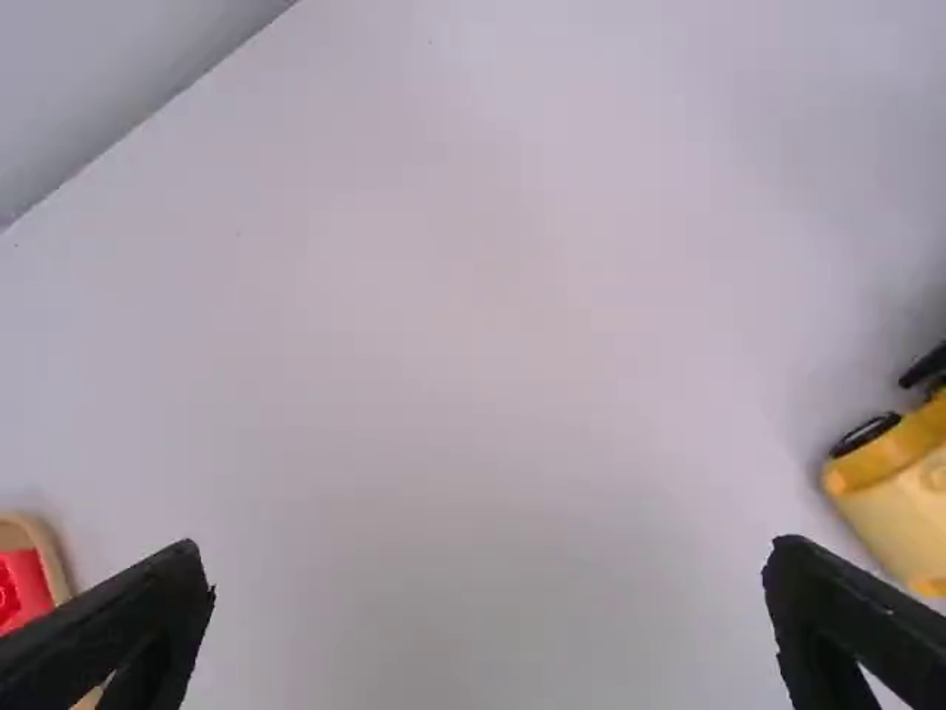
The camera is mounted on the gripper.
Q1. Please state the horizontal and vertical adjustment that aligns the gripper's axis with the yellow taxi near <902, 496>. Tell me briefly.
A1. Move the gripper 5.3 in right and 1.9 in down.

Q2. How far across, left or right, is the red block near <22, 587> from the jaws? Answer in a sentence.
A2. The arm's lateral step to align the jaws with the red block near <22, 587> is 8.7 in left.

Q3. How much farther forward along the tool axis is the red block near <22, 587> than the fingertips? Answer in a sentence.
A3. Along where the gripper points, the separation between its tips and the red block near <22, 587> is 5.0 in.

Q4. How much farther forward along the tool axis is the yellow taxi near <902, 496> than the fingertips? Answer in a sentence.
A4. The fingertips would draw level with the yellow taxi near <902, 496> after a forward move of 3.1 in.

